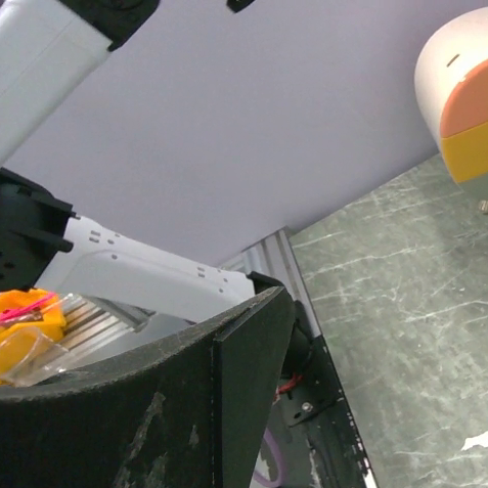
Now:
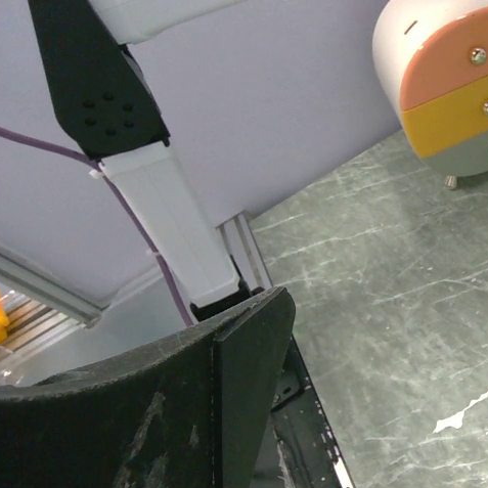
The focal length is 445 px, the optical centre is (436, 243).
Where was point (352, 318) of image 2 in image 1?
[385, 334]
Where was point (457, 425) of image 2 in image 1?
[485, 443]
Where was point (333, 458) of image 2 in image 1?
[362, 470]
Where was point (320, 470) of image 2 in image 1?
[350, 480]
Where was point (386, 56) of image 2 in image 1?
[427, 86]
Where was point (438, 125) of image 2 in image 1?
[475, 152]
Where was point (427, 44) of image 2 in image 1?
[468, 76]
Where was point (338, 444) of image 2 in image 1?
[368, 456]
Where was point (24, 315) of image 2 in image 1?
[79, 317]
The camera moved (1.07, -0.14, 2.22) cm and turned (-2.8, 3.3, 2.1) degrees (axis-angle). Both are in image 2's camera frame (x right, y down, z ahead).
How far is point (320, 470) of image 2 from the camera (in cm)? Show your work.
In image 1: (350, 480)
Lens distortion: small
Without the rotation = (350, 480) rotated by (2.8, -3.3, -2.1) degrees = (334, 459)
Shift in x = 334 - 320 = 14 px
Pixels from centre = 334 - 436 = -102 px
Depth = (focal length · move right - pixels from centre · move ahead) / shift = (445 · 1.07 - (-102) · 2.22) / 14 = (476.15 - (-226.44)) / 14 = 702.59 / 14 = 50.2 cm
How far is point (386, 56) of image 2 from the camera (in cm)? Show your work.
In image 1: (427, 86)
Lens distortion: small
Without the rotation = (427, 86) rotated by (2.8, -3.3, -2.1) degrees = (395, 61)
Shift in x = 395 - 386 = 9 px, too small to triangulate
Estimated depth ≈ 59.9 cm
